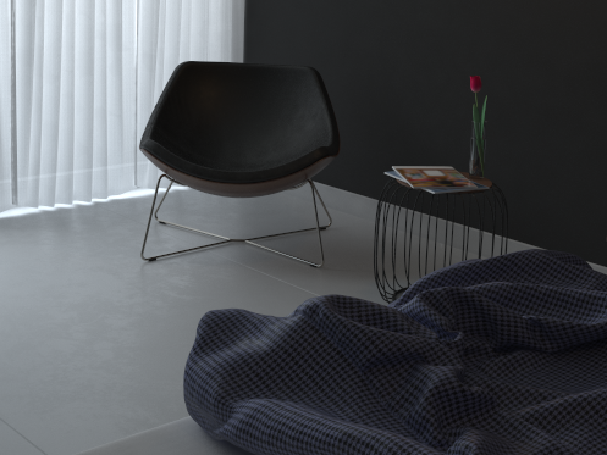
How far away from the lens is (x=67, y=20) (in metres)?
4.62

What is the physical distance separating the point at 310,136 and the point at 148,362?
150 cm

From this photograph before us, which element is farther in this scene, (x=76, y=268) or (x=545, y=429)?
(x=76, y=268)

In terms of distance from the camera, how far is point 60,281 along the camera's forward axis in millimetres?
3860

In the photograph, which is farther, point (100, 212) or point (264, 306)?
point (100, 212)

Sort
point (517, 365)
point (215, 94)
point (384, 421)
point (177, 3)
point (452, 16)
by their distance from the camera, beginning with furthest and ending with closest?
point (177, 3) > point (215, 94) > point (452, 16) > point (517, 365) > point (384, 421)

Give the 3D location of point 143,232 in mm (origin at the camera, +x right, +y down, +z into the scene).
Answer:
(-660, 17, 4487)

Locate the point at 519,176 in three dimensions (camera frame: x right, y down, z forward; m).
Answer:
(0.83, -0.20, 4.14)

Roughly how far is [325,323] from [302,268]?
92.7 inches

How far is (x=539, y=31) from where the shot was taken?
3.96 m

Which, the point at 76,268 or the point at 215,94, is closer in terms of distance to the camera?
the point at 76,268

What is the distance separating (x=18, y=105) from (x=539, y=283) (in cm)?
305

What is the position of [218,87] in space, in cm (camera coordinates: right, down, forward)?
(-36, -60, 456)

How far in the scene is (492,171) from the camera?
13.9 ft

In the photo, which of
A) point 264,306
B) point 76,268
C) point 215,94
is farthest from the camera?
point 215,94

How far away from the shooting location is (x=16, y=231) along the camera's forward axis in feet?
14.6

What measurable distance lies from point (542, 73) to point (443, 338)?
236cm

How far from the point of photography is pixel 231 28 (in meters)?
5.15

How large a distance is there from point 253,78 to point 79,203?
101 centimetres

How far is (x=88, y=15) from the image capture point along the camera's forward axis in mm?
4649

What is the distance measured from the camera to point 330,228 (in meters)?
4.64

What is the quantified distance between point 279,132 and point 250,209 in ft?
1.76

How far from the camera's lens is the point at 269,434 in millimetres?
1565
